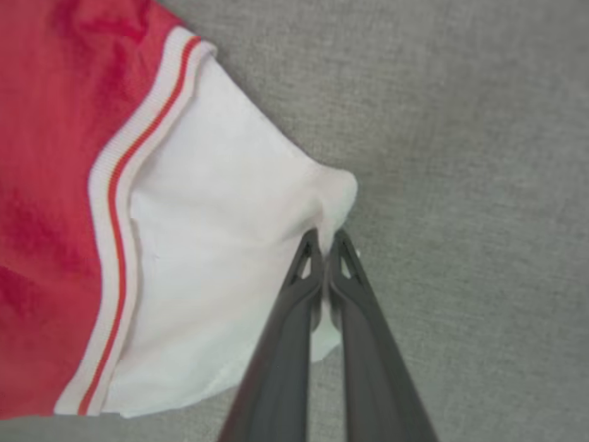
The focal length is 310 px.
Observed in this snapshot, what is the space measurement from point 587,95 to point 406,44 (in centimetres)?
7.6

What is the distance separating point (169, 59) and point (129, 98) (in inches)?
0.96

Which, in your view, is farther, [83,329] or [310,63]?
[83,329]

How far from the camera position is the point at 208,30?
11.8 cm

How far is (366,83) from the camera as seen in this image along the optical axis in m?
0.116

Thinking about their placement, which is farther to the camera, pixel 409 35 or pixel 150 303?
pixel 150 303

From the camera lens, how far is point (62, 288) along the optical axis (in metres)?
0.151

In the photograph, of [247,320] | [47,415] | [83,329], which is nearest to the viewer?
[247,320]

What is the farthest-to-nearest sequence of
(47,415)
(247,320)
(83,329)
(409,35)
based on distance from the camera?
1. (47,415)
2. (83,329)
3. (247,320)
4. (409,35)

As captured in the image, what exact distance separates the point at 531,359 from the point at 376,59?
14.8 centimetres

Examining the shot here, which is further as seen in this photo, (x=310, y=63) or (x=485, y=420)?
(x=485, y=420)

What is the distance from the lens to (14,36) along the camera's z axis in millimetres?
132

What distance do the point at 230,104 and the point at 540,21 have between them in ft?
0.405

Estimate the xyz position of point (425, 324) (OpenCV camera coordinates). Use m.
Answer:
(0.058, 0.046, 0.133)

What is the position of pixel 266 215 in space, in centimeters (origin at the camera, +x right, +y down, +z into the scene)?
(-1.2, -0.2, 12.8)

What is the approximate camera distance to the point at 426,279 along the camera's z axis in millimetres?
129

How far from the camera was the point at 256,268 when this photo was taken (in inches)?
5.17

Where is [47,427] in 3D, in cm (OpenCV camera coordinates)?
(-14.5, 12.1, 18.3)

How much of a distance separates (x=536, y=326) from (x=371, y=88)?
127 millimetres

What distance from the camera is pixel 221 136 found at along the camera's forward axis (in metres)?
0.128

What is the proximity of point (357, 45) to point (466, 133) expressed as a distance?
55mm

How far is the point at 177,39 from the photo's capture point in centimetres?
11.6

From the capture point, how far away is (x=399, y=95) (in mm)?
116
